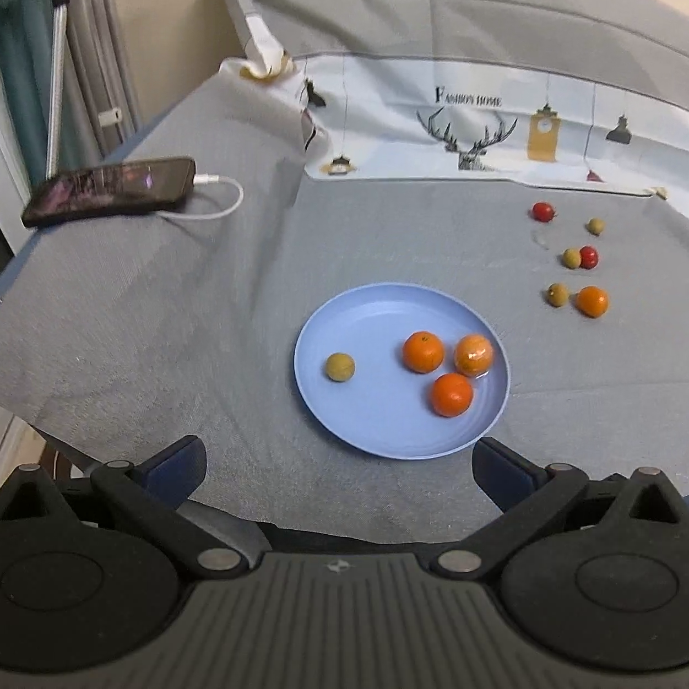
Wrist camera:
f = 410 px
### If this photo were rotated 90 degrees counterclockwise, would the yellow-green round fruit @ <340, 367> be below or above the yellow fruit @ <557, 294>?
below

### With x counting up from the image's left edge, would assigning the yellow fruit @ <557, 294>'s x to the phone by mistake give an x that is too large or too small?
too large

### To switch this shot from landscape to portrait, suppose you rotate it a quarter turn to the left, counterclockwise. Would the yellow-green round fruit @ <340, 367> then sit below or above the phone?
above

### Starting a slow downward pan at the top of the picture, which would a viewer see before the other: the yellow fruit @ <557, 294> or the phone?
the phone

